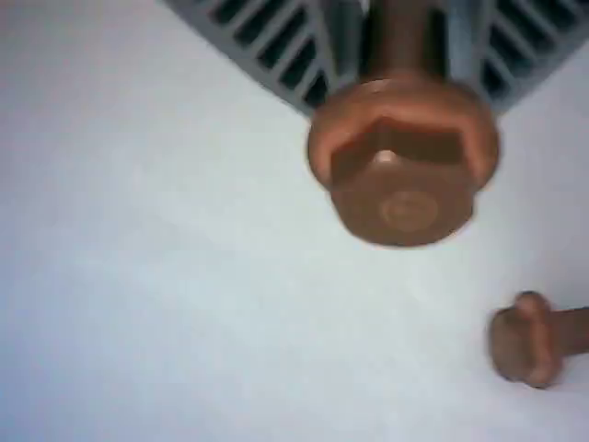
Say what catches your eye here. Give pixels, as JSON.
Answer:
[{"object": "copper-coloured bolt", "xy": [402, 166]}]

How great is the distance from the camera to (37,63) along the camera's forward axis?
0.193m
